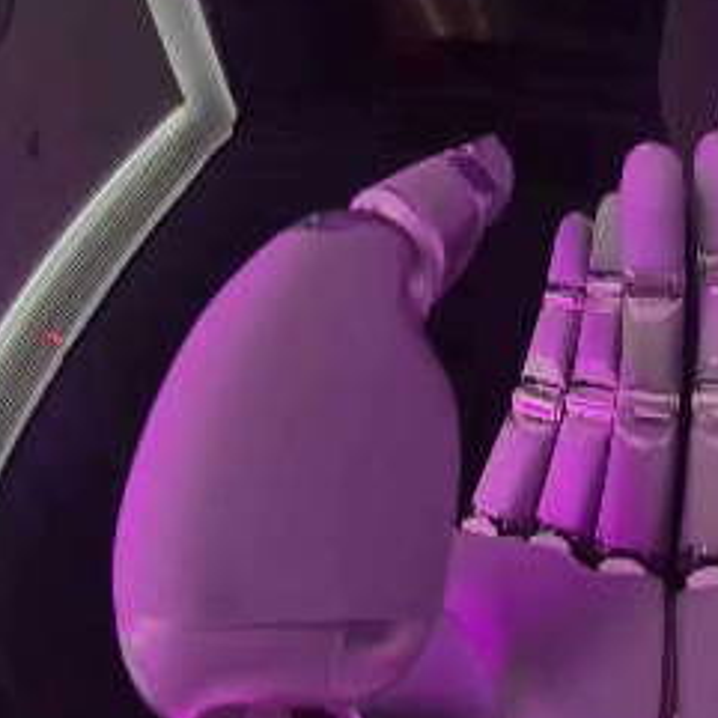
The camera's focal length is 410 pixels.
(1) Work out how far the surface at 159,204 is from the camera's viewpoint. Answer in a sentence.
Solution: The camera sees the surface at 159,204 at a depth of 1.49m.
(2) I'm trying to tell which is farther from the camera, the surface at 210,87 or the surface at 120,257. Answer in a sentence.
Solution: As for the surface at 210,87 and the surface at 120,257, the farther away is the surface at 210,87.
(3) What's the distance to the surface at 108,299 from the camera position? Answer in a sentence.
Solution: The surface at 108,299 has a depth from the camera of 1.31m.
